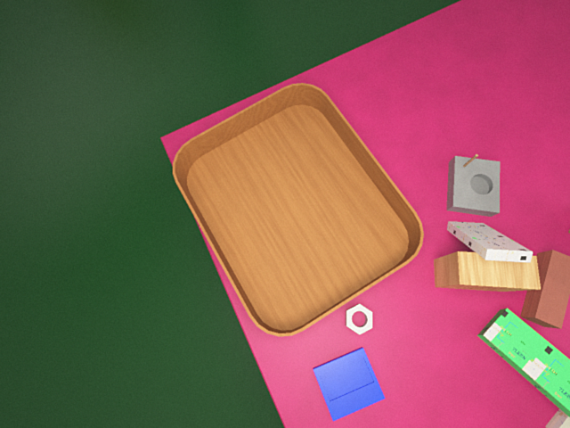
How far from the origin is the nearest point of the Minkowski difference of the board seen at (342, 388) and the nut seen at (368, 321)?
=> Roughly 0.8 inches.
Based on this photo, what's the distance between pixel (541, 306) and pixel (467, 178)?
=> Roughly 8.5 inches.
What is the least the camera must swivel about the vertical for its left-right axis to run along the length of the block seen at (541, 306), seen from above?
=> Roughly 66 degrees.
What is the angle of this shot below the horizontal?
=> Roughly 75 degrees.
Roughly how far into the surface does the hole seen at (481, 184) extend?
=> Roughly 0.5 inches.
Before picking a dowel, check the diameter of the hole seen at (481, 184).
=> Roughly 1.4 inches.
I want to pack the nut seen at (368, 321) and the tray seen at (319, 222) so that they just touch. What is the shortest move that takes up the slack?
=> Roughly 0.5 inches.
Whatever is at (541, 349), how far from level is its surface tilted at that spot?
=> Roughly 8 degrees.
